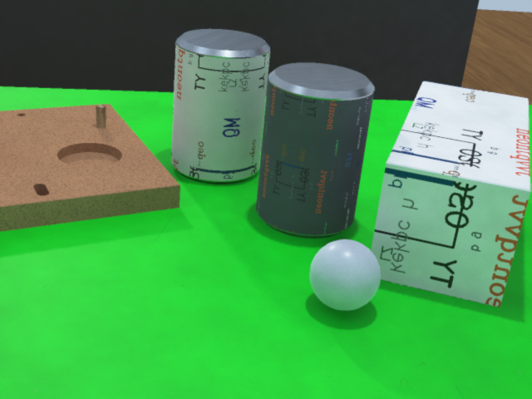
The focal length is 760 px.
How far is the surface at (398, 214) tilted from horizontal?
~90°
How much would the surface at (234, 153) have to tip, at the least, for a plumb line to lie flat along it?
~0°
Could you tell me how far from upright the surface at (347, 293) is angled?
~0°
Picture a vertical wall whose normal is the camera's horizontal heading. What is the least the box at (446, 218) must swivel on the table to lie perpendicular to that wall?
~15°
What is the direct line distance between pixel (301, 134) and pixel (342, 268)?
~4 inches
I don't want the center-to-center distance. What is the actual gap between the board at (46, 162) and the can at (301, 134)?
~2 inches
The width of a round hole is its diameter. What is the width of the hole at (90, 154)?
~2 inches
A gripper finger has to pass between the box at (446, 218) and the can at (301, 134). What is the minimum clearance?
~1 inch
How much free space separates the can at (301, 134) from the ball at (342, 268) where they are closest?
~2 inches
